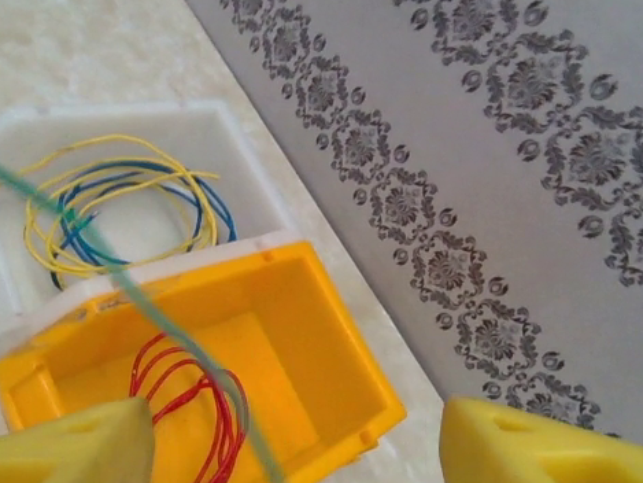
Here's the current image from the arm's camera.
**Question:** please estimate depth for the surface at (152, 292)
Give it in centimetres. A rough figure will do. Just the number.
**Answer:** 27

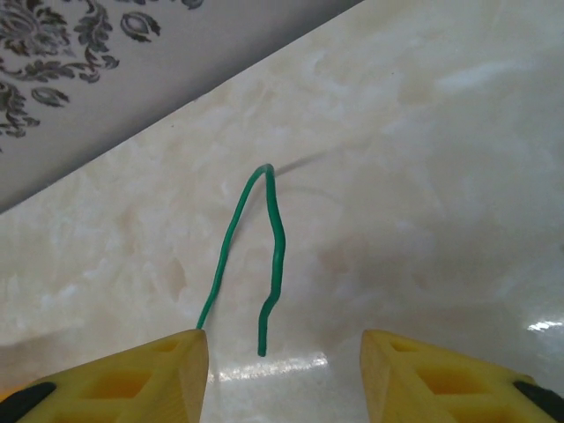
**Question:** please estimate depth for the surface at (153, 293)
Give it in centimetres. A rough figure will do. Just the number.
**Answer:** 17

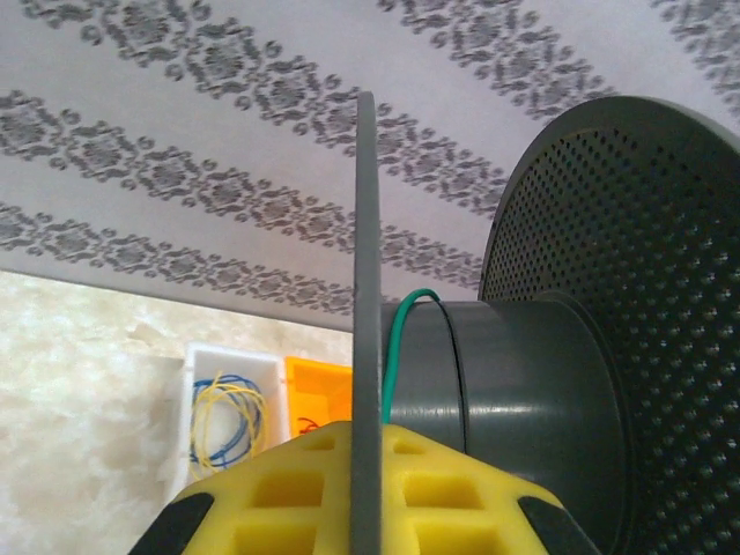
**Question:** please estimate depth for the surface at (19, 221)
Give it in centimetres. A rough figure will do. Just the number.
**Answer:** 45

